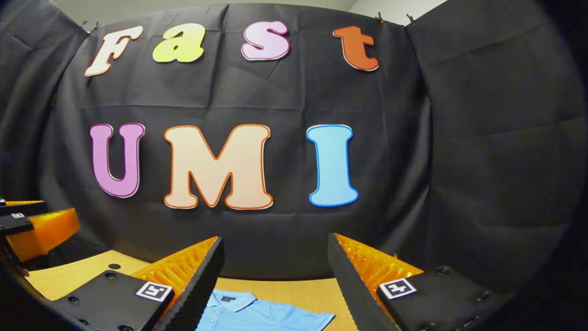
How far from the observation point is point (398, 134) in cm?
75.5

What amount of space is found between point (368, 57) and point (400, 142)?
474 mm

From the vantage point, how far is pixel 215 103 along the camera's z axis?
652 millimetres

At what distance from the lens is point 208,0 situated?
5.473 ft

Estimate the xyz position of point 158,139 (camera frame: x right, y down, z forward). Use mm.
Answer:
(-450, -87, 586)

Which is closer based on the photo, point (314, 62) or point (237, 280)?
point (237, 280)

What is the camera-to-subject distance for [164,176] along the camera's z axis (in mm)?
593

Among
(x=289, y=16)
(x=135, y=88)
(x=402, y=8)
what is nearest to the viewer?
(x=135, y=88)

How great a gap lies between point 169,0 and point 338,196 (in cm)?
304.5

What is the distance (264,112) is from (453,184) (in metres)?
0.799

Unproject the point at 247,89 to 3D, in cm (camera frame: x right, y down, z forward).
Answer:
(-16.5, -30.3, 68.2)

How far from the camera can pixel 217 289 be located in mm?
564

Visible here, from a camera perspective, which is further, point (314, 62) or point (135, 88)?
point (314, 62)

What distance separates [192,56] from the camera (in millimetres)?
626

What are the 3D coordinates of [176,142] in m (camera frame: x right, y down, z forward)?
(-0.381, -0.078, 0.598)

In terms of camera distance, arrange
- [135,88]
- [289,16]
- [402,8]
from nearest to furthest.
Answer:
[135,88] < [289,16] < [402,8]

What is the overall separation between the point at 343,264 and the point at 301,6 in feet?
3.827

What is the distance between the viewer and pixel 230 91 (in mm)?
669

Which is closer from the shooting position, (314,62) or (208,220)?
(208,220)

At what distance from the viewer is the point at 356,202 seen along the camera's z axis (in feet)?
2.290

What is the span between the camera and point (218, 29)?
65.5cm

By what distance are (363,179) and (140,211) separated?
2.614 feet

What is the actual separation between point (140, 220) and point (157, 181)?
0.192m
